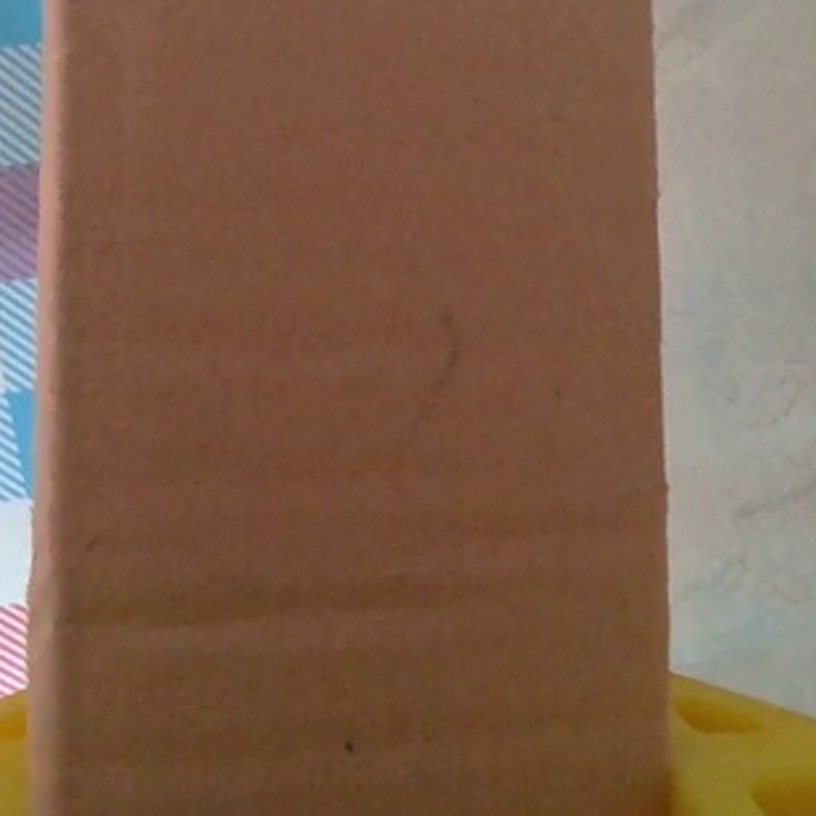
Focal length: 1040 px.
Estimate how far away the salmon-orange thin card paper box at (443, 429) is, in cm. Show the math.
True size ≈ 4.4 cm
Endpoints: (38, 429), (662, 429)
Apparent size = 662 − 38 = 624 px
Depth = focal length × true size / apparent size = 1040 × 4.4 / 624 = 7.3 cm
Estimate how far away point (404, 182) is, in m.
0.072
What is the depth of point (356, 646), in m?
0.070
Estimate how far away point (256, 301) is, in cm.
7.0
